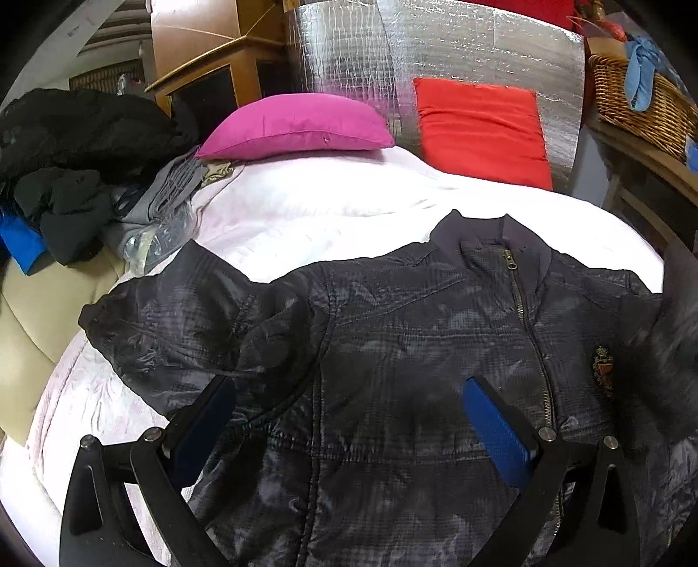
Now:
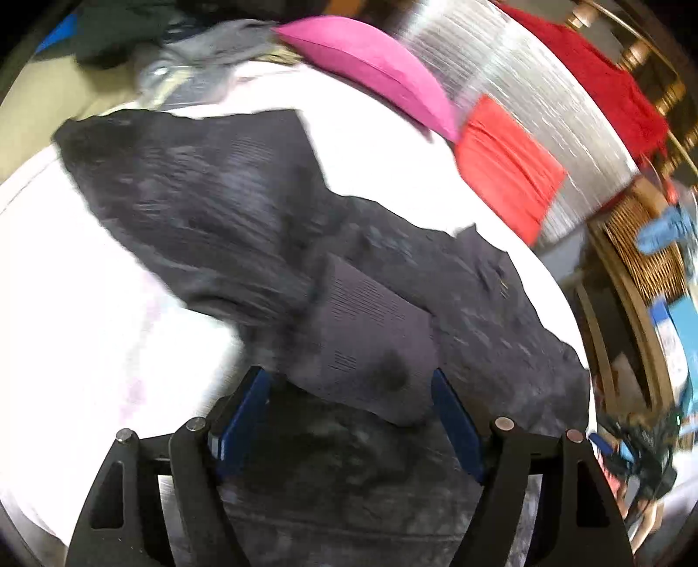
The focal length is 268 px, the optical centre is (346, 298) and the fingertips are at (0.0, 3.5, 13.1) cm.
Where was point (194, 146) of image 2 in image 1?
[150, 303]
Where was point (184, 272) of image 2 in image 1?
[161, 397]
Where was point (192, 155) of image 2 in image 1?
[150, 311]
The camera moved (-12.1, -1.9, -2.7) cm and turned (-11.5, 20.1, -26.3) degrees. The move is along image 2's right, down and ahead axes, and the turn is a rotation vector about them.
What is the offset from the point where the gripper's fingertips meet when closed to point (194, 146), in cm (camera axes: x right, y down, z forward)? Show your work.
Same point in image 1: (150, 303)
Lens distortion: too large to triangulate
Depth ~ 16.2 cm
Right of the camera ~ -12.2 cm
Down from the camera ~ -12.2 cm
From the fingertips = (right, down, depth) - fingertips = (-12.2, -12.2, 16.2) - (0.0, 3.5, 13.1) = (-12.2, -15.7, 3.1) cm
Would the fingertips close on that exact spot? no
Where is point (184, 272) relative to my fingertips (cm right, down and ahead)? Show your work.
Same point in image 1: (161, 397)
Lens distortion: too large to triangulate
Depth ~ 13.7 cm
Right of the camera ~ -9.6 cm
Down from the camera ~ -1.6 cm
From the fingertips = (right, down, depth) - fingertips = (-9.6, -1.6, 13.7) - (0.0, 3.5, 13.1) = (-9.6, -5.1, 0.6) cm
Would the fingertips close on that exact spot? no
